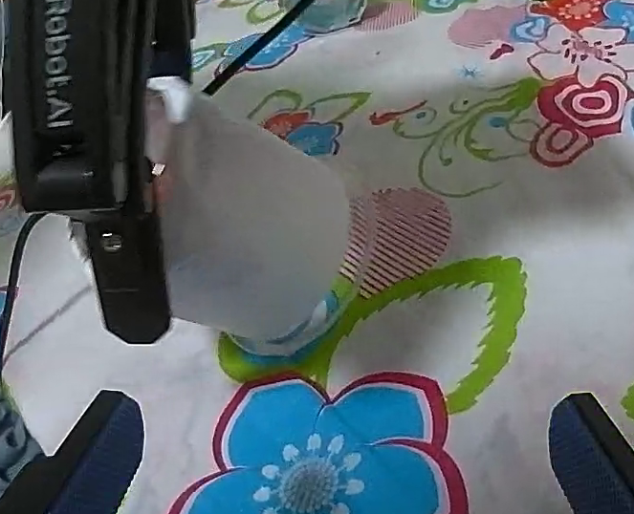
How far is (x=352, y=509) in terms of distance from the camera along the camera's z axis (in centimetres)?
15.0

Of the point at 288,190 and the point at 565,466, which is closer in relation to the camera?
the point at 565,466

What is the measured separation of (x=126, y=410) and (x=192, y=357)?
0.350 feet

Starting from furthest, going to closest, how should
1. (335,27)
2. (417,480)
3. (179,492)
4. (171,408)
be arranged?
(335,27) → (171,408) → (179,492) → (417,480)

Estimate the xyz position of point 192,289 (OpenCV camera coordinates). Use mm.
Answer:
(-35, 9, 162)

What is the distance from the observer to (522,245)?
19.9 cm

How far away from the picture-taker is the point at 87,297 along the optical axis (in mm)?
261

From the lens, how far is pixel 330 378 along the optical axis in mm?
185

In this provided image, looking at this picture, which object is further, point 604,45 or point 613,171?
point 604,45

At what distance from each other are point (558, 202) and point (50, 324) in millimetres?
227

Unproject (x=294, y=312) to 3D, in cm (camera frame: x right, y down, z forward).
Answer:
(-0.7, 1.7, 18.3)

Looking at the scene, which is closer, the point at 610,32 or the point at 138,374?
the point at 138,374

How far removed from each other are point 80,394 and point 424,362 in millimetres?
135

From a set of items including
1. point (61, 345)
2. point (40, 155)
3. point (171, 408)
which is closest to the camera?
point (40, 155)

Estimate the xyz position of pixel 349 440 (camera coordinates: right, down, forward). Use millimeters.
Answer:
(9, 54, 166)

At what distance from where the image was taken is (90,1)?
0.082 m

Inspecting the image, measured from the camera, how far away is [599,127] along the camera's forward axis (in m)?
0.229

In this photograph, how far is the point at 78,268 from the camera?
0.919ft

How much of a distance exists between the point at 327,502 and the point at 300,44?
327mm

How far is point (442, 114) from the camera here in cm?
27.4

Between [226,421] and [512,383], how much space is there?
0.091m

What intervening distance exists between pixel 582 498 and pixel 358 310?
0.118 m

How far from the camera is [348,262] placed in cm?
22.3
